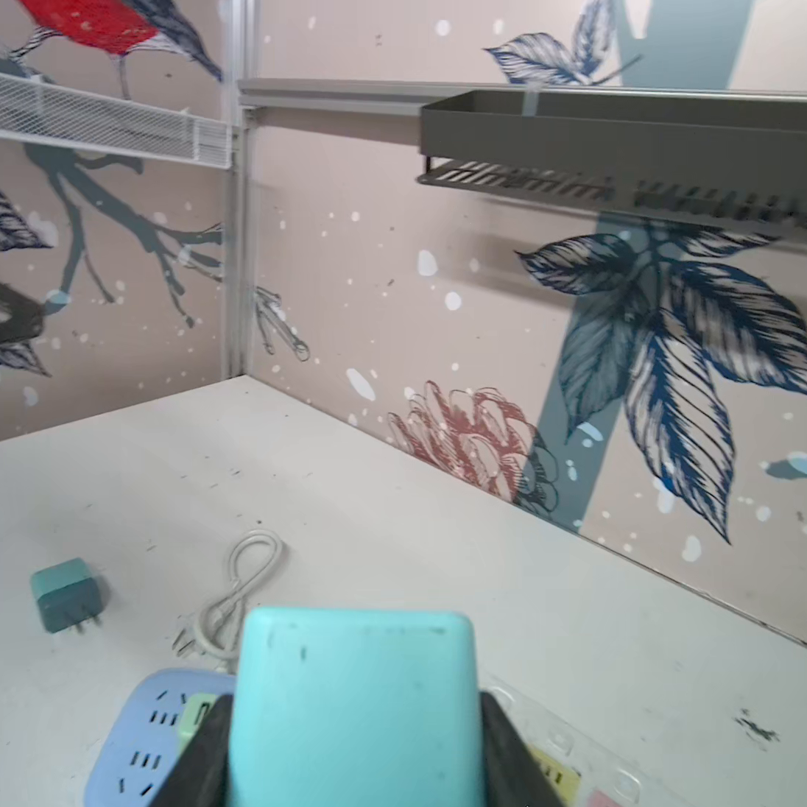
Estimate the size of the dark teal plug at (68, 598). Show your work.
Actual size ≈ 4.7 cm
Edges: (56, 565), (77, 623)
Size in pixels = √((77 − 56)² + (623 − 565)²) = 62 px
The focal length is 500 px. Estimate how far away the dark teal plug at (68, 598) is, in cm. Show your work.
Distance from the camera = focal length × actual size / size in pixels = 500 × 4.7 / 62 = 37.9 cm
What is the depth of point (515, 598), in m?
0.483
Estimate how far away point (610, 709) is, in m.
0.390
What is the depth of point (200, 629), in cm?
39.2
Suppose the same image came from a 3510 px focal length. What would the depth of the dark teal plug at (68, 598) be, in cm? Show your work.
Distance from the camera = focal length × actual size / size in pixels = 3510 × 4.7 / 62 = 266.1 cm
